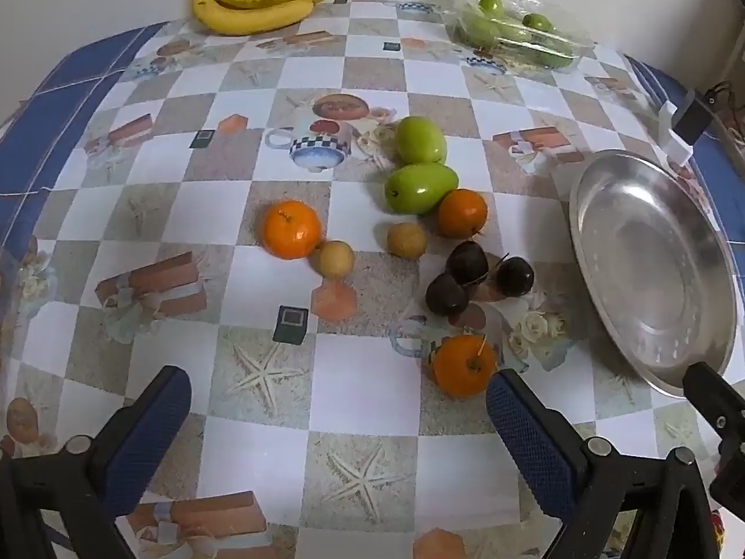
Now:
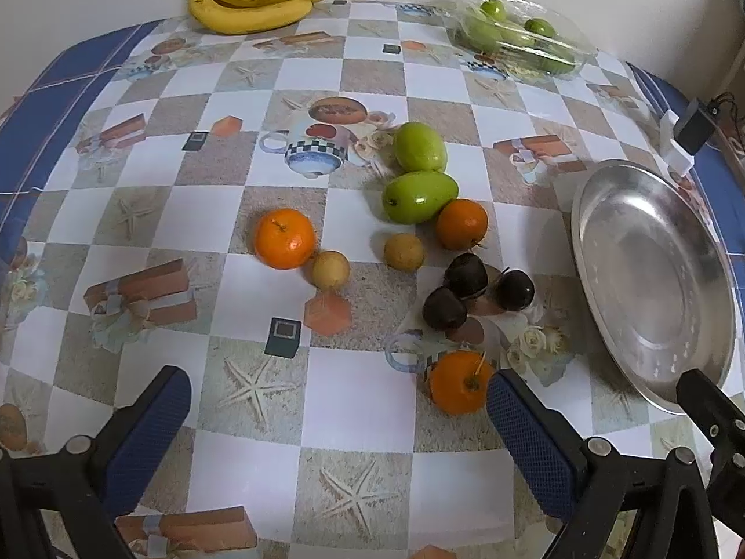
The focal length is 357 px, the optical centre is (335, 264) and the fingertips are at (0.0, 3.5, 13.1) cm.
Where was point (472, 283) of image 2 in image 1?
[473, 270]
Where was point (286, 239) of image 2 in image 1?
[293, 230]
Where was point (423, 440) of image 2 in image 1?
[428, 423]
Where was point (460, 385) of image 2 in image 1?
[462, 367]
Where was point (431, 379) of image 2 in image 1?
[434, 363]
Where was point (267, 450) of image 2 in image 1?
[276, 435]
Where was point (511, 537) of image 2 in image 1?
[516, 521]
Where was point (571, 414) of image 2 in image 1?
[573, 403]
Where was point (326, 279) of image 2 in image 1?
[331, 268]
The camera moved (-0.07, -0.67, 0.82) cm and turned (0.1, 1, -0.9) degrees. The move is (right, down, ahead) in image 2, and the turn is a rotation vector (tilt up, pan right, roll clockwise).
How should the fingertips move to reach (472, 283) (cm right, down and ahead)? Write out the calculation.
In image 1: (473, 270)
Lens distortion: too large to triangulate
Depth by eye ≈ 21.4 cm
Right of the camera ≈ 8.6 cm
Down from the camera ≈ 1.2 cm
From the fingertips = (right, down, depth) − fingertips = (8.6, 1.2, 21.4) − (0.0, 3.5, 13.1) = (8.6, -2.3, 8.3) cm
Between the fingers? no
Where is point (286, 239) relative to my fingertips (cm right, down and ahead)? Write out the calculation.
In image 1: (293, 230)
Lens distortion: small
With the camera's turn undone = (293, 230) rotated by (-0.1, -1, 0.9) degrees = (287, 230)
Shift in y = 230 − 239 = -9 px, too small to triangulate
Depth by eye ≈ 21.9 cm
Right of the camera = (x − centre x) × depth / focal length = (286 − 335) × 21.9 / 357 = -3.0 cm
Down from the camera = (y − centre y) × depth / focal length = (239 − 264) × 21.9 / 357 = -1.5 cm
From the fingertips = (right, down, depth) − fingertips = (-3.0, -1.5, 21.9) − (0.0, 3.5, 13.1) = (-3.0, -5.0, 8.8) cm
Between the fingers? no
